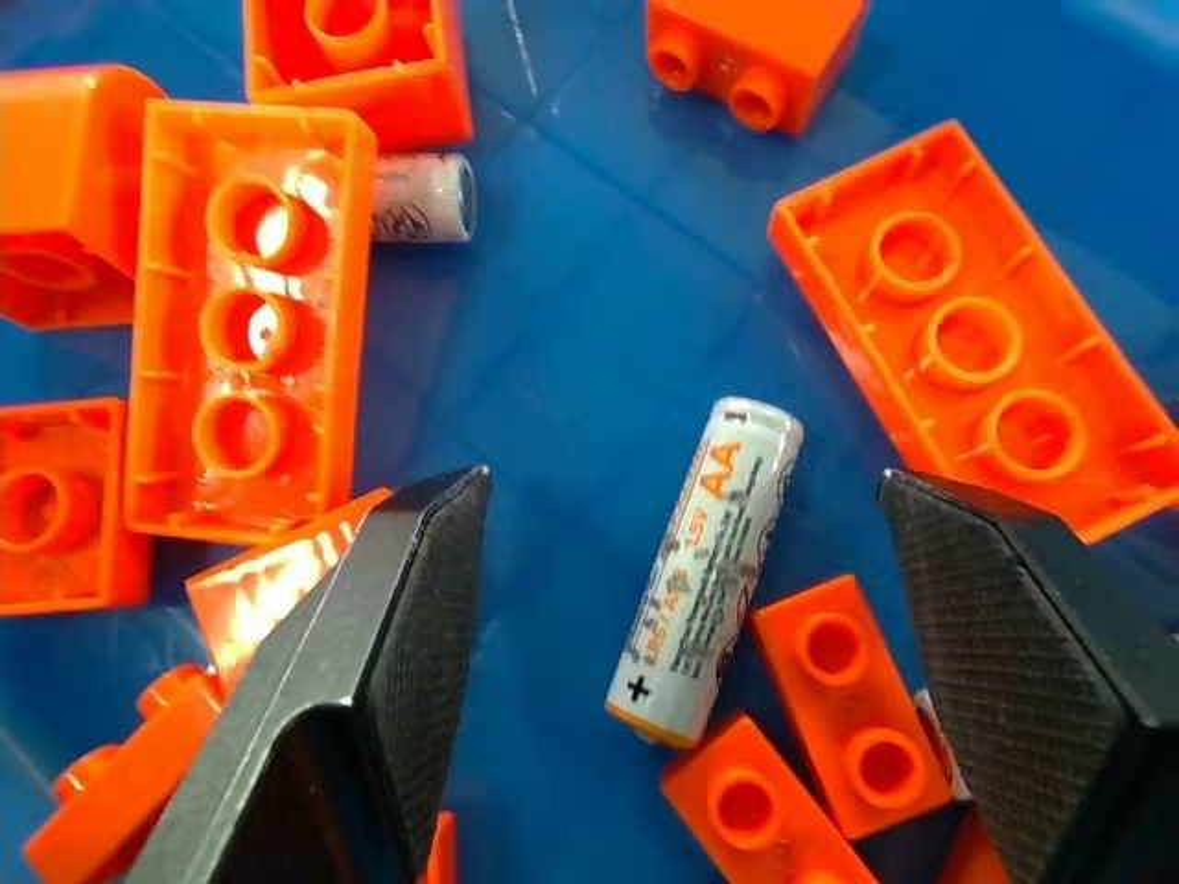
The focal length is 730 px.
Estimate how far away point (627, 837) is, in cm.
11.1
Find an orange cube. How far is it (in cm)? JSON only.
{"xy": [70, 120], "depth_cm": 10.3}
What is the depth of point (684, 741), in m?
0.103
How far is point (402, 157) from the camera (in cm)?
13.2
